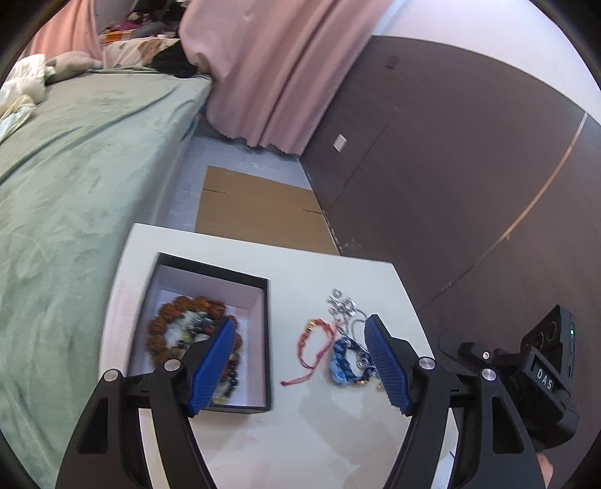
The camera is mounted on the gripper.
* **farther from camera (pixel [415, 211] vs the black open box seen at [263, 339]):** Pixel [415, 211]
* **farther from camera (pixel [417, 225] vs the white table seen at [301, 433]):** Pixel [417, 225]
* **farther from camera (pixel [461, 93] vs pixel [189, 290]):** Pixel [461, 93]
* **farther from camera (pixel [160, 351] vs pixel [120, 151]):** Pixel [120, 151]
